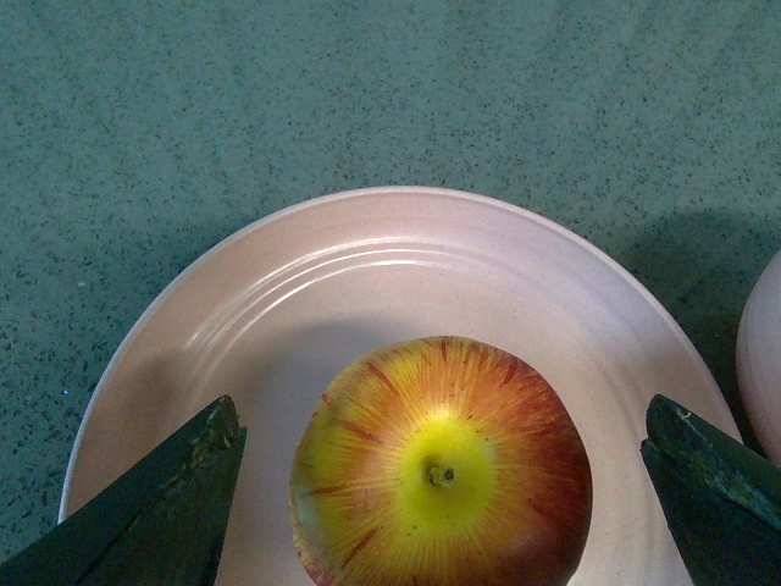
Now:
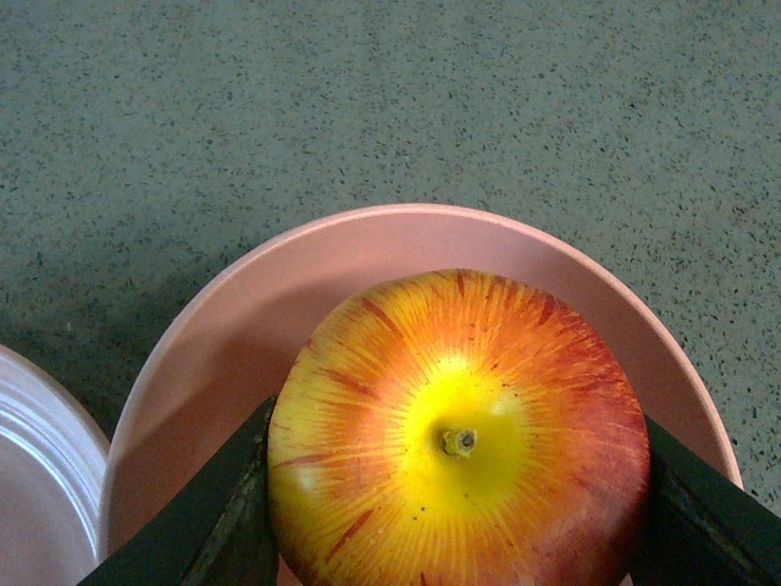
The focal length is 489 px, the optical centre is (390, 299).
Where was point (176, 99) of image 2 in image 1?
[592, 96]
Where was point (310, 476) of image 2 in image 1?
moved
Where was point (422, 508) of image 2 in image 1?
moved
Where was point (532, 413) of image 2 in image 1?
moved
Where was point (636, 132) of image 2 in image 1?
out of view
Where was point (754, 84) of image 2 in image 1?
out of view
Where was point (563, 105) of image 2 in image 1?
out of view
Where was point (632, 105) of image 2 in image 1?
out of view
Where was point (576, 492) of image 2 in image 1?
moved
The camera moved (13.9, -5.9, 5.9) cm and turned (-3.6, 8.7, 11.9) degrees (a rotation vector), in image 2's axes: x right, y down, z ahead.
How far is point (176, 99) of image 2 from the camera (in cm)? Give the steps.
Match in image 1: (592, 96)
Lens distortion: small
Without the rotation = (592, 96) rotated by (3.6, -8.7, -11.9) degrees = (467, 39)
Parallax in x = 467 − 176 = 291 px
Pixels from centre = 467 − 390 = 77 px
Depth = (focal length × move right − pixels from centre × move ahead) / parallax = (489 × 13.9 − 77 × 5.9) / 291 = (6797.1 − 454.3) / 291 = 6342.8 / 291 = 21.8 cm
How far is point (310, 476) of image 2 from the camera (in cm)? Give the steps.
Match in image 1: it moved, so can't triangulate
Estimated depth ≈ 7.3 cm
